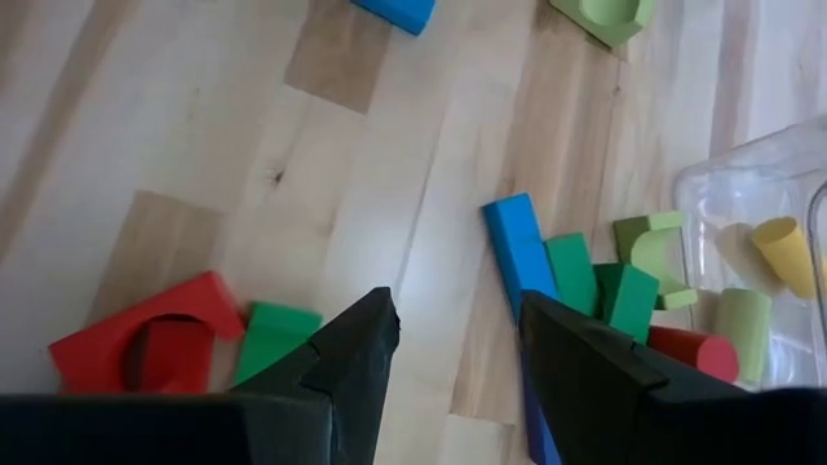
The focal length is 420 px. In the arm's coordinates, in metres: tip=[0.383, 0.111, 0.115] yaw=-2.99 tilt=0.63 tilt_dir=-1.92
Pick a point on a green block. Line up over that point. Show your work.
Green block: pixel (566, 249)
Spot straight below the gripper: (365, 309)
Error right in the picture: about 0.117 m
Error up in the picture: about 0.037 m
Picture right, in the arm's axes = (cos(yaw), sin(yaw)) = (cos(-2.99), sin(-2.99)) = (-0.989, -0.151)
Picture up, in the arm's axes = (-sin(yaw), cos(yaw)) = (0.151, -0.989)
Move = error right * picture right + error up * picture up = 0.117 * (-0.989, -0.151) + 0.037 * (0.151, -0.989) = (-0.110, -0.054) m
Target = tip + move = (0.383, 0.111) + (-0.110, -0.054) = (0.273, 0.057) m
Distance to move = sqrt((-0.110)^2 + (-0.054)^2) = 0.123 m
Already lined up (within 0.02 m)? 0.123 >= 0.02, so no
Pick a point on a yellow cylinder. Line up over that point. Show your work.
Yellow cylinder: pixel (779, 239)
Spot straight below the gripper: (365, 309)
Error right in the picture: about 0.303 m
Error up in the picture: about 0.053 m
Picture right, in the arm's axes = (cos(yaw), sin(yaw)) = (cos(-2.99), sin(-2.99)) = (-0.989, -0.151)
Picture up, in the arm's axes = (-sin(yaw), cos(yaw)) = (0.151, -0.989)
Move = error right * picture right + error up * picture up = 0.303 * (-0.989, -0.151) + 0.053 * (0.151, -0.989) = (-0.292, -0.098) m
Target = tip + move = (0.383, 0.111) + (-0.292, -0.098) = (0.091, 0.013) m
Distance to move = sqrt((-0.292)^2 + (-0.098)^2) = 0.308 m
Already lined up (within 0.02 m)? 0.308 >= 0.02, so no
